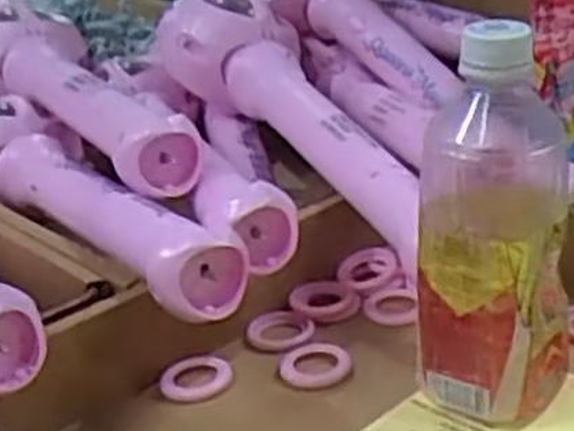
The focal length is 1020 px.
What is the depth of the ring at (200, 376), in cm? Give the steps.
Edge pixels: (159, 391), (231, 366)
Actual size ~ 4.0 cm
Size in pixels = sqrt((231 - 159)**2 + (391 - 366)**2) = 76 px
Distance from the camera = focal length * actual size / size in pixels = 1020 * 4.0 / 76 = 53.7 cm
